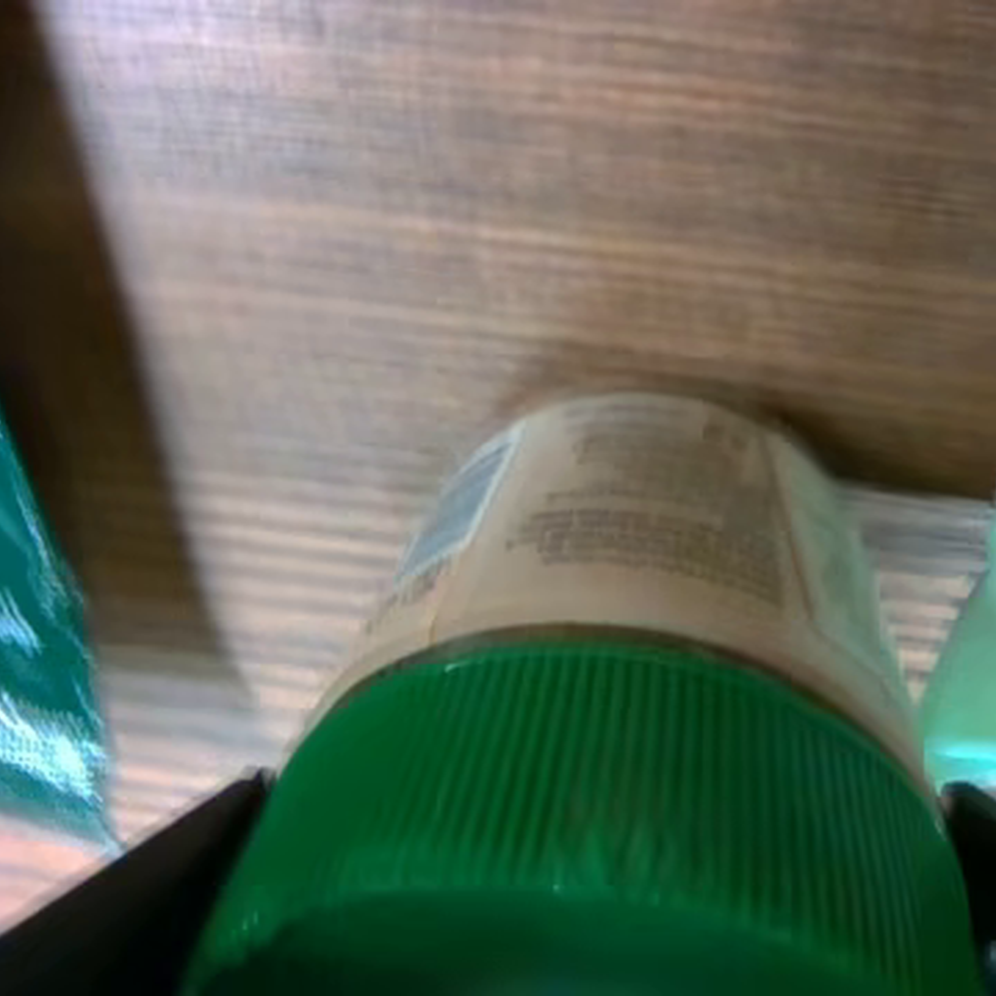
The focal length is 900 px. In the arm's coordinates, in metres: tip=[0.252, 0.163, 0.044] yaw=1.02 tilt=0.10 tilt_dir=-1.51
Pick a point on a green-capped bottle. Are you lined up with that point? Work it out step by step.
Green-capped bottle: at (615, 540)
Spot straight below the gripper: (635, 550)
Offset right in the image ≈ 0.000 m
Offset up in the image ≈ 0.028 m
Image right, in the arm's axes = (cos(yaw), sin(yaw)) = (cos(1.02), sin(1.02)) = (0.523, 0.852)
Image up, in the arm's axes = (-sin(yaw), cos(yaw)) = (-0.852, 0.523)
Move = offset right · image right + offset up · image up = 0.000 · (0.523, 0.852) + 0.028 · (-0.852, 0.523) = (-0.024, 0.015) m
Target = tip + move = (0.252, 0.163) + (-0.024, 0.015) = (0.228, 0.178) m
Length of the move = √((-0.024)² + 0.015²) = 0.028 m
Lined up (within 0.02 m)? 0.028 ≥ 0.02, so no
